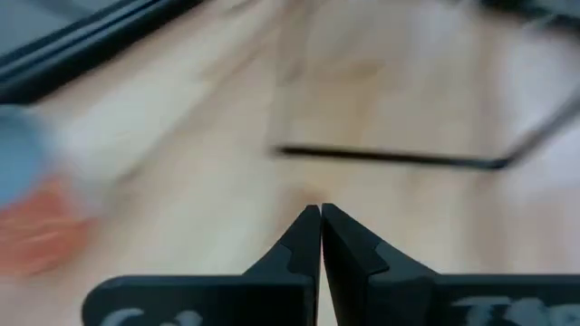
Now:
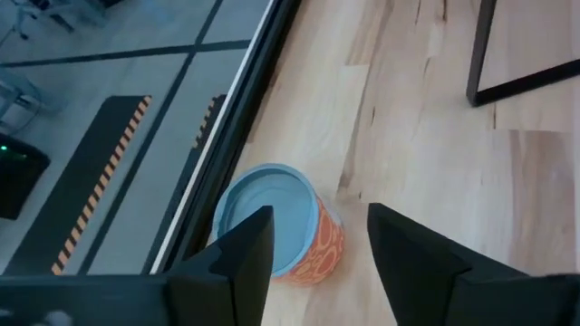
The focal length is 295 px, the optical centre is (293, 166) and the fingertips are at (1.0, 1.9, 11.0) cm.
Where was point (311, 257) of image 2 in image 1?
[4, 228]
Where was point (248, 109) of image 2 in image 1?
[63, 68]
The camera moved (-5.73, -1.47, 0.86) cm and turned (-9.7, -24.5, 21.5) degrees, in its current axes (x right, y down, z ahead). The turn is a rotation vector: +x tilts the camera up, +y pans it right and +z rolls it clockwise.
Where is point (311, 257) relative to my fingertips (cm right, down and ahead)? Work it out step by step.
Same point in image 1: (4, 228)
Lens distortion: small
Corrected for the turn = (4, 228) rotated by (9.7, 24.5, -21.5) degrees = (211, 225)
Disparity in x = 211 - 311 = -100 px
Pixels from centre = 211 - 293 = -82 px
Depth = (focal length × move right - pixels from centre × move ahead) / disparity = (295 × (-5.73) - (-82) × 0.86) / (-100) = (-1690.35 - (-70.52)) / (-100) = -1619.83 / (-100) = 16.2 cm
Right of the camera = (x - centre x) × depth / focal length = (311 - 293) × 16.2 / 295 = 1.0 cm
Down from the camera = (y - centre y) × depth / focal length = (257 - 166) × 16.2 / 295 = 5.0 cm
Offset = (right, down, depth) - fingertips = (1.0, 5.0, 16.2) - (1.0, 1.9, 11.0) = (0.0, 3.1, 5.2) cm
Between the fingers? no
